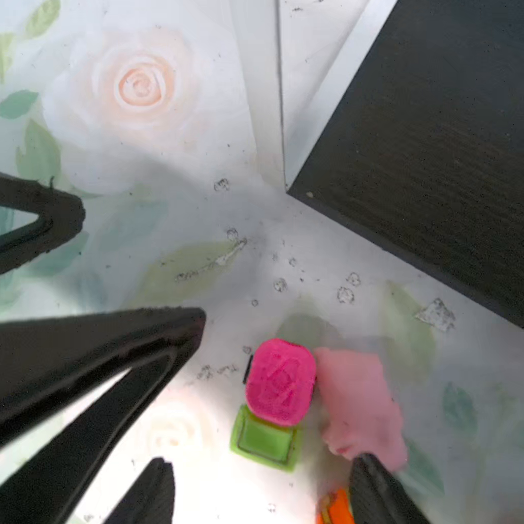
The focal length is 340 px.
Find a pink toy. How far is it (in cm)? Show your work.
Position in the image: (280, 382)
Opposite edges: (248, 374), (313, 391)
Size in pixels = sqrt((313 - 248)^2 + (391 - 374)^2) = 67 px
True size: about 2.5 cm
Depth = focal length * true size / size in pixels = 340 * 2.5 / 67 = 12.7 cm
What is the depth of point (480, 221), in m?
0.152
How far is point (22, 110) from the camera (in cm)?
19.4
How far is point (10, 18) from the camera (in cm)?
20.4
